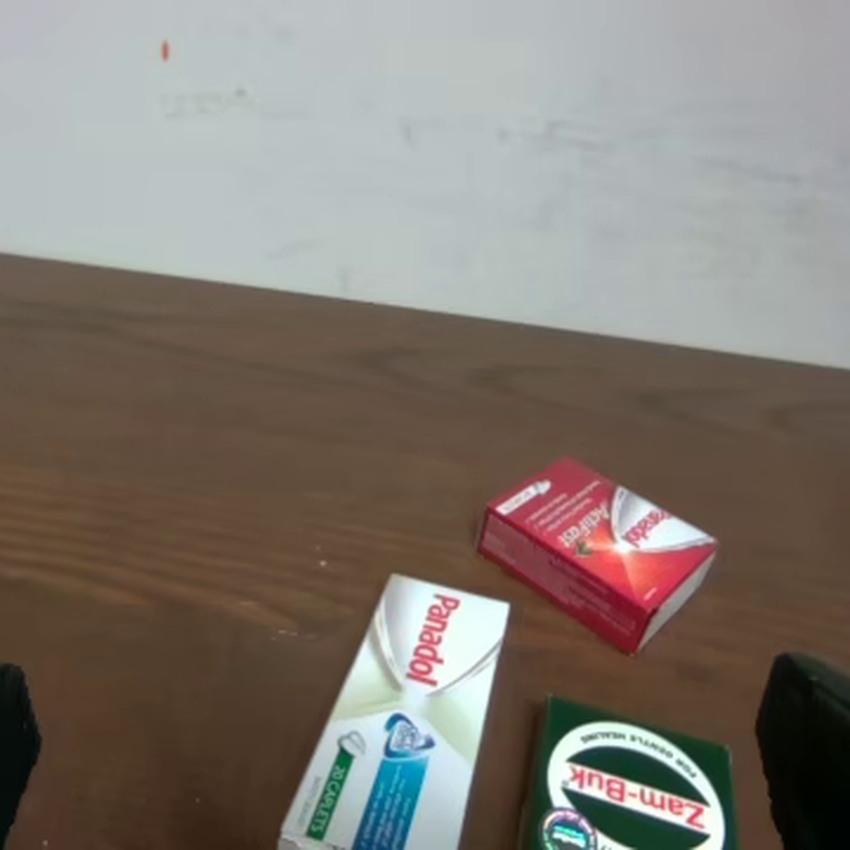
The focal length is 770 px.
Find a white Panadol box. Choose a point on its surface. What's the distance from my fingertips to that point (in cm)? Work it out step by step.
Where the fingertips would meet: at (371, 698), depth ≈ 9.5 cm
White Panadol box: at (381, 801), depth ≈ 23.1 cm
Ahead = object depth - fingertip depth = 23.1 - 9.5 = 13.6 cm
Right of the fingertips ≈ 0.2 cm
Down from the fingertips ≈ 7.9 cm
Total distance = √(ahead² + right² + down²) = √(13.6² + 0.2² + 7.9²) = 15.7 cm
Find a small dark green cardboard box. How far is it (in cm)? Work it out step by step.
Pixel: (633, 789)
Edges: (532, 773), (728, 773)
Span in the image = 728 - 532 = 196 px
True span ≈ 6.7 cm
Distance from the camera = focal length · true span / span in the image = 770 · 6.7 / 196 = 26.3 cm
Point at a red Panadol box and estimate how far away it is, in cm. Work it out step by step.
Pixel: (596, 546)
Edges: (516, 489), (681, 604)
Span in the image = √((681 - 516)² + (604 - 489)²) = 201 px
True span ≈ 8.8 cm
Distance from the camera = focal length · true span / span in the image = 770 · 8.8 / 201 = 33.7 cm
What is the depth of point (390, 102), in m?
0.531
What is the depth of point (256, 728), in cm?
27.9
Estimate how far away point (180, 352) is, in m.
0.514
